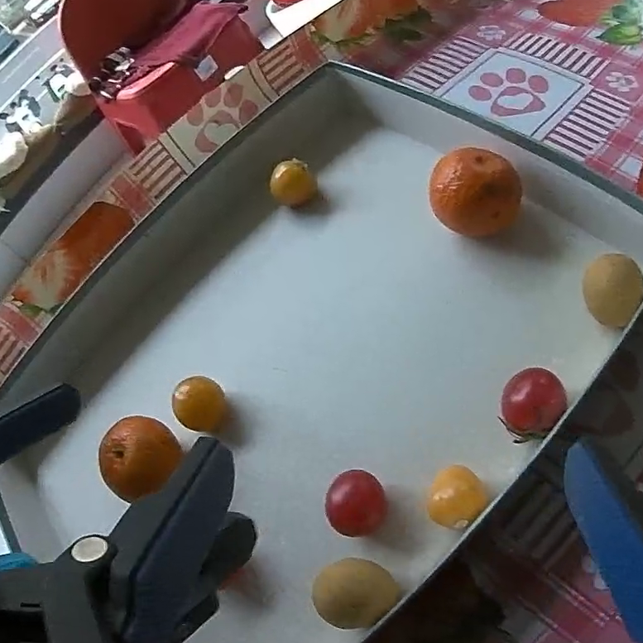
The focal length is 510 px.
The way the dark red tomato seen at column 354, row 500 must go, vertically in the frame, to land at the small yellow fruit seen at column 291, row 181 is up.
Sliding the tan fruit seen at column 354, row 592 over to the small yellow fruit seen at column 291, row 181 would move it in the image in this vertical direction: up.
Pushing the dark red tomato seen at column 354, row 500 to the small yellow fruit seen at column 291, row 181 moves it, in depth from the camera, farther
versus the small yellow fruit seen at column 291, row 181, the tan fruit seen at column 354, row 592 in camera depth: closer
